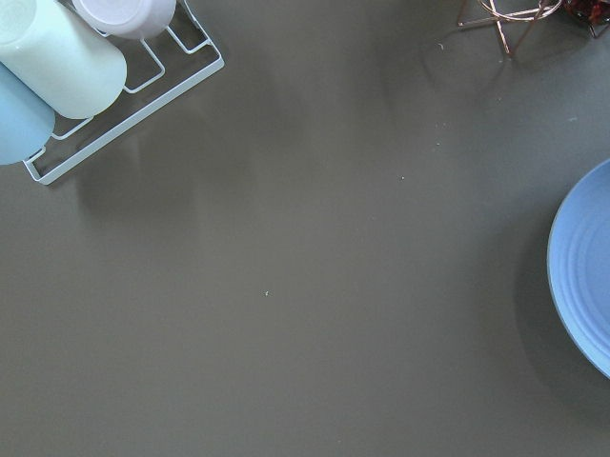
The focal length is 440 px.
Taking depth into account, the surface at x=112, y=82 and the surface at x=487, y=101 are 35 centimeters apart.
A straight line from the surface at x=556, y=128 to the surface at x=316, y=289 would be 28 centimeters long.
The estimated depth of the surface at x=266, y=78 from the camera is 46 centimeters.
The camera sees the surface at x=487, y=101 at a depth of 44 centimeters.
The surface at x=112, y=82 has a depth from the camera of 37 centimeters.
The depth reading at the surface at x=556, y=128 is 43 centimeters.
